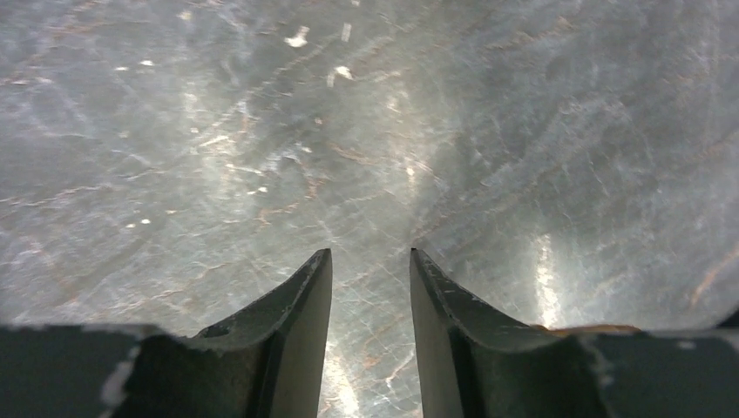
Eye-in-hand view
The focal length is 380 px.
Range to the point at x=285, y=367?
7.0cm
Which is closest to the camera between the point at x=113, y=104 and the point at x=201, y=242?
the point at x=113, y=104
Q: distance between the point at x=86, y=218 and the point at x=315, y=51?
13.8cm
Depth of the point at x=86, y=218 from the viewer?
18.4cm
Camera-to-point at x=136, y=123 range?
17.0cm
